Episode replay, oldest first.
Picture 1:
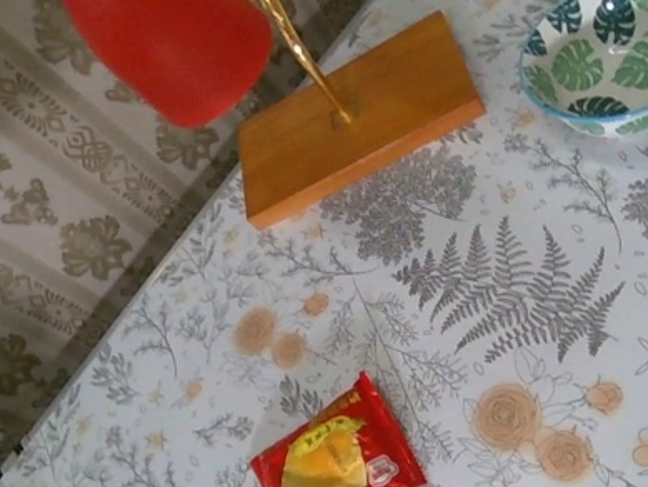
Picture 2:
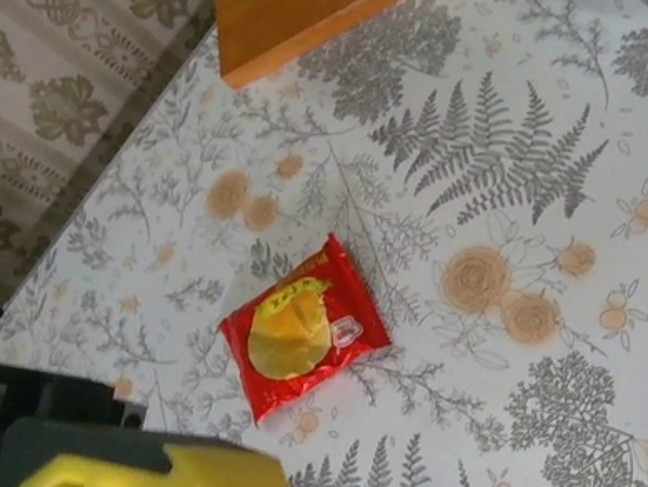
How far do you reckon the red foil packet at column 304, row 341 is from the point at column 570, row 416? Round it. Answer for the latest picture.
0.16 m
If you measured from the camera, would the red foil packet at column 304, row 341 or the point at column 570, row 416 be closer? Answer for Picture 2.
the point at column 570, row 416
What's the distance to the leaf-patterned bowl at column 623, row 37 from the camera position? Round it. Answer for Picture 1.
0.44 m
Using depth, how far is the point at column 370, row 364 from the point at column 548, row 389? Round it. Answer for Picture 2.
0.11 m
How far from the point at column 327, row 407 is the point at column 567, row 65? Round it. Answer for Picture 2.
0.25 m
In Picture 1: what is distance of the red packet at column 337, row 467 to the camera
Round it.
0.39 m
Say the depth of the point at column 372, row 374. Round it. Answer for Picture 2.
0.37 m
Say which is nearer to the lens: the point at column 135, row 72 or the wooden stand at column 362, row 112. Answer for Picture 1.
the point at column 135, row 72
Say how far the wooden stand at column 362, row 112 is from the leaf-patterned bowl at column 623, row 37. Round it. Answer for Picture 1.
0.21 m
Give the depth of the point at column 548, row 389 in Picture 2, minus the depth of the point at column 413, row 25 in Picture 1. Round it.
-0.26 m
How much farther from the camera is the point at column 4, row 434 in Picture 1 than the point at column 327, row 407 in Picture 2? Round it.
0.28 m
